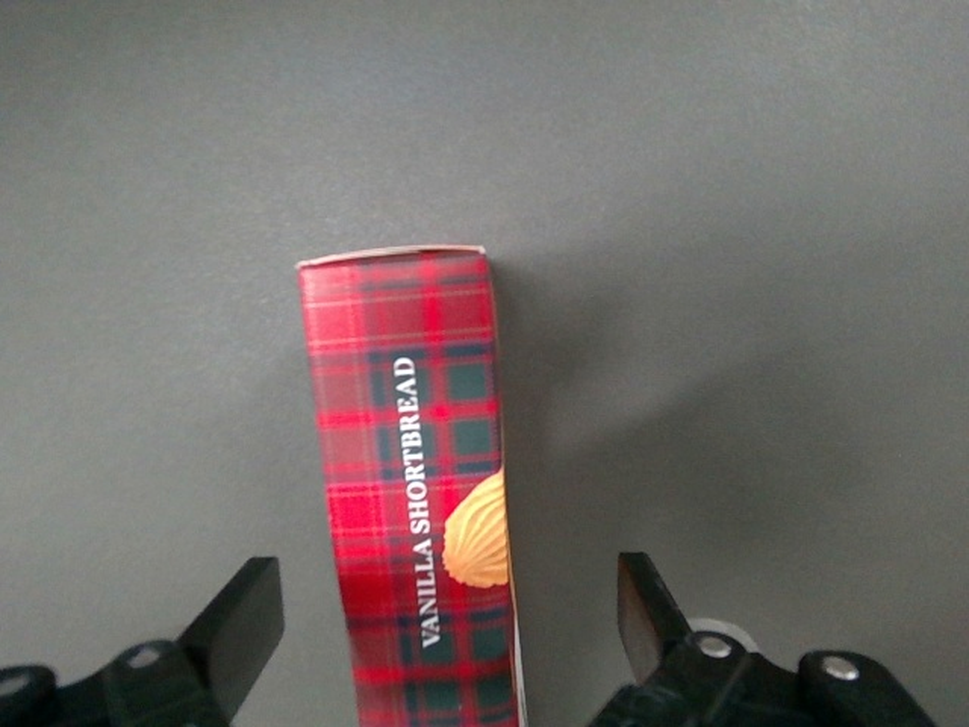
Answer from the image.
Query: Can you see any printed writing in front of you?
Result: Yes, in white letters.
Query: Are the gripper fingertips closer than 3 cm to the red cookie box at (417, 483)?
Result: nope
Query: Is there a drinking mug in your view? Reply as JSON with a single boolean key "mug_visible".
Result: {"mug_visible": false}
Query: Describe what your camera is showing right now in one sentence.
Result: A red tartan box of vanilla shortbread sits on a plain grey surface, with my two dark gripper fingers at the bottom of the view.
